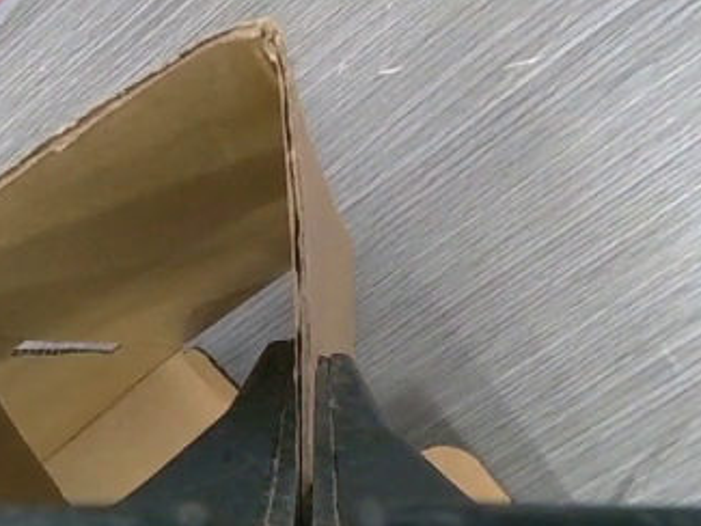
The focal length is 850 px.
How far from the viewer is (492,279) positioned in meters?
0.304

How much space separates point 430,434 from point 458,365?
0.028 metres

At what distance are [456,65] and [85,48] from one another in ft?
0.514

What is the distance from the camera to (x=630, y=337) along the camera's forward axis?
291mm

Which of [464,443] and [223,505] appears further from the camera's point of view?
[464,443]

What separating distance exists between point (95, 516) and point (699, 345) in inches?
11.10

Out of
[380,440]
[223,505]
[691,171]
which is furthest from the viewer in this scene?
[691,171]

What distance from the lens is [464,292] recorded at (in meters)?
0.307

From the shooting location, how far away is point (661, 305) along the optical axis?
28.9 cm

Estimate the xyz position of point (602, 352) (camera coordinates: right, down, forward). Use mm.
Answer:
(87, 31, 293)

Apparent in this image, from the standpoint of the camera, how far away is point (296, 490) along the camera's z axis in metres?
0.088

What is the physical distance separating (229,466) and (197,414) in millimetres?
209

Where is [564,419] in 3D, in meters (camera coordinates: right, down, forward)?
(0.074, 0.055, 0.297)

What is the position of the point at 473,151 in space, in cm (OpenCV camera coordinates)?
(4.4, -4.0, 30.6)

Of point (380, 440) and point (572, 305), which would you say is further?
point (572, 305)

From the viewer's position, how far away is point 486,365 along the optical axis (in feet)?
0.998

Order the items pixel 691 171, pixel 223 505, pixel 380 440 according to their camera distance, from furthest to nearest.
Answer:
pixel 691 171 → pixel 380 440 → pixel 223 505

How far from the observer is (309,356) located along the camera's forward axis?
0.121m

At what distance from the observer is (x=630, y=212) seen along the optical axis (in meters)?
0.291

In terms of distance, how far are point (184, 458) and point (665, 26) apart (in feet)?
0.830

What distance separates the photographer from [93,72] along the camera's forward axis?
0.350m

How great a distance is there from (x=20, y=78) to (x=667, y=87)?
0.261 m

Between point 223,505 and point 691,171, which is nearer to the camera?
point 223,505
